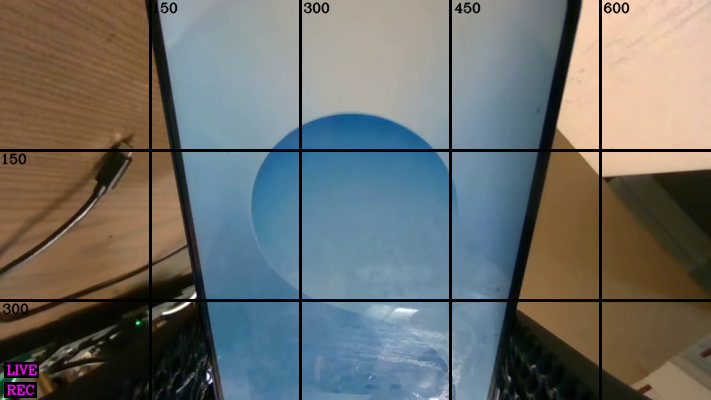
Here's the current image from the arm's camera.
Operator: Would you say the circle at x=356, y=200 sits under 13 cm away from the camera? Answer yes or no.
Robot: yes
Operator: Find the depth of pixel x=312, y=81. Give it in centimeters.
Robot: Roughly 6.7 cm.
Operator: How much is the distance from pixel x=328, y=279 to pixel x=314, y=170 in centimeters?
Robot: approx 2.6 cm
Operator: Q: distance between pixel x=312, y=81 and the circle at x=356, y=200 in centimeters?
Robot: 2.5 cm
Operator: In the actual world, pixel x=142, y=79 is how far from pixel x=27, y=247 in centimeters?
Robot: They're about 15.8 cm apart.
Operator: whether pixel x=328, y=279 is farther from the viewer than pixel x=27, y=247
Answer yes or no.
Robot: no
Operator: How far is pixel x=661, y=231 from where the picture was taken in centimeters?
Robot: Roughly 82.1 cm from the viewpoint.
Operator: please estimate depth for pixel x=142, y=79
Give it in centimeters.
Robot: Maybe 18.1 cm.
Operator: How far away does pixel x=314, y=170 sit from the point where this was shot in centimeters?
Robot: Roughly 7.3 cm from the viewpoint.
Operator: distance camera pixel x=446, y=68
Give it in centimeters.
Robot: Its depth is about 6.5 cm.
